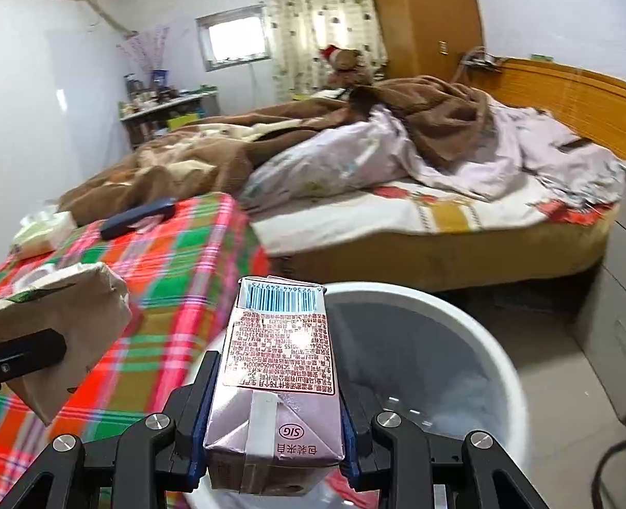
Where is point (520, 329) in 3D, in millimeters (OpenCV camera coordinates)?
(657, 212, 818)

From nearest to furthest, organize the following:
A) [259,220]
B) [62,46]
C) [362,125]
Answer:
[259,220] → [362,125] → [62,46]

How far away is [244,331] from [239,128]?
120.2 cm

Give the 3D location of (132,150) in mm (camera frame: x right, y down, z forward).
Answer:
(-1433, -885, 2190)

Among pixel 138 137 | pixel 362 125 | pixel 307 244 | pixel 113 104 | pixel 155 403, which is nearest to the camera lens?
pixel 155 403

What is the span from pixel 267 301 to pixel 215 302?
224 millimetres

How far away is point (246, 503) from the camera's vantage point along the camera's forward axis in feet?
0.60

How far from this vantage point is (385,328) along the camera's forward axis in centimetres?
28.1

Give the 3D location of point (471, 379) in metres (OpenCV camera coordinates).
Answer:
(0.131, 0.096, 0.219)

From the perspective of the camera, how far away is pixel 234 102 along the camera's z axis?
2.47 metres

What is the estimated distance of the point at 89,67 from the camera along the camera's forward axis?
1580mm

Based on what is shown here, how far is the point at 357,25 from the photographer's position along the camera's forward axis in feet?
6.90

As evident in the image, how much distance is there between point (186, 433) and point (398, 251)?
1.994 feet

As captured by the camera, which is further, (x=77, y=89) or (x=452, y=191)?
(x=77, y=89)

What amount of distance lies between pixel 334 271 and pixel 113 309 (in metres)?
0.53

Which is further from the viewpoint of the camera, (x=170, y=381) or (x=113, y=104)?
(x=113, y=104)

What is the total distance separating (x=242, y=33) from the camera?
87.17 inches

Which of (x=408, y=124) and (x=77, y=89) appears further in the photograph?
(x=77, y=89)

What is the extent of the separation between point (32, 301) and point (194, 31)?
291.1cm

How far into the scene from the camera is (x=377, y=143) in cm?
77.1

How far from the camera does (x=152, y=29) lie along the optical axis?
1.99m

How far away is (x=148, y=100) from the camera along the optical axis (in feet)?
6.99

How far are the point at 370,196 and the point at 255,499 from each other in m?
0.66
